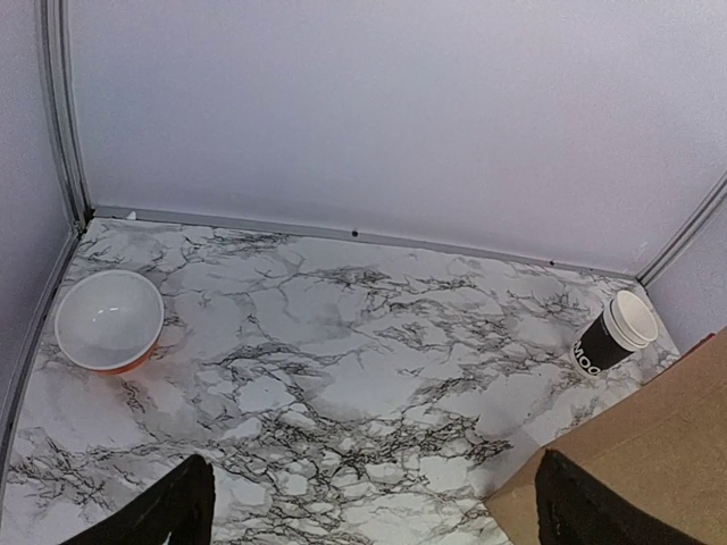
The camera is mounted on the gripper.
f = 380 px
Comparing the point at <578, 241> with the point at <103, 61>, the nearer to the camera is the point at <103, 61>.
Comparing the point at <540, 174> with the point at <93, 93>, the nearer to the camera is the point at <93, 93>.
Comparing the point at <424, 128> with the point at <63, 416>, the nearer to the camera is the point at <63, 416>.
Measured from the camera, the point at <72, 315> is 31.0 cm away.
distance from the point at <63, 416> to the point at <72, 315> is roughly 10.4 cm
